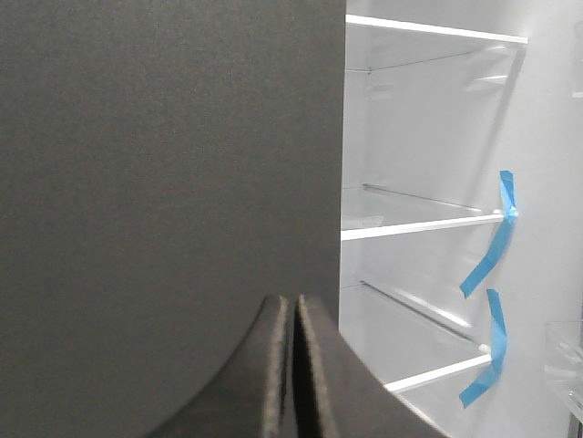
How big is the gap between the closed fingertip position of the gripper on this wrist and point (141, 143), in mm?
268

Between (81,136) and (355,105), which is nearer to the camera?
(81,136)

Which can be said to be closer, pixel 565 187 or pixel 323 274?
pixel 323 274

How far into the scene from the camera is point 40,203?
323 mm

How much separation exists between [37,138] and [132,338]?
0.173 m

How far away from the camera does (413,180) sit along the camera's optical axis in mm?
838

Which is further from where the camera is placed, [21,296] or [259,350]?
[21,296]

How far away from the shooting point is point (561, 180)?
638 millimetres

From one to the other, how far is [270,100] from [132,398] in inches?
10.95

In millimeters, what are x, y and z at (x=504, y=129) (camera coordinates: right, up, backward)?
(328, 111, -699)

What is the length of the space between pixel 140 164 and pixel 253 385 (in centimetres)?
30.1

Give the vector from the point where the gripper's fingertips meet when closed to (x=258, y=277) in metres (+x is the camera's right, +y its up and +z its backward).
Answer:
(-0.031, -0.038, -0.298)

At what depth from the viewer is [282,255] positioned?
0.419 meters

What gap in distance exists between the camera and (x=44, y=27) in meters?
0.305

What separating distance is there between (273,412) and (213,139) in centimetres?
32.3

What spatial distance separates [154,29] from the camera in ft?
1.104

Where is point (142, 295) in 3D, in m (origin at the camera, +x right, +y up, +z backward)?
(-0.123, -0.077, -0.371)

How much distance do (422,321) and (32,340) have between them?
67.1 cm

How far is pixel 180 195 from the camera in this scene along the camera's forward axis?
14.52 inches

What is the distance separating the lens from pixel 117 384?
374mm

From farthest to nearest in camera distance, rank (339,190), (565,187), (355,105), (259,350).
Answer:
(355,105) > (565,187) > (339,190) > (259,350)

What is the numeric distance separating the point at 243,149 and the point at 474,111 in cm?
49.6

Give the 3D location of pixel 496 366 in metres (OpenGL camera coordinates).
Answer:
(0.337, -0.273, -0.748)

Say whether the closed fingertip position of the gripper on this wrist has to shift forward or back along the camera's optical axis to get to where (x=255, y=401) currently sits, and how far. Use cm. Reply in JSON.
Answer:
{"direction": "back", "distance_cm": 4.8}

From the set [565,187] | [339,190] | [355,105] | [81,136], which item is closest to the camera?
[81,136]

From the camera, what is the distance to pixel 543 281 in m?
0.672

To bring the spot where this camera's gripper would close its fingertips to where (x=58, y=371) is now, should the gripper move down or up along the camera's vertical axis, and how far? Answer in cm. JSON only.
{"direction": "down", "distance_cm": 9.8}
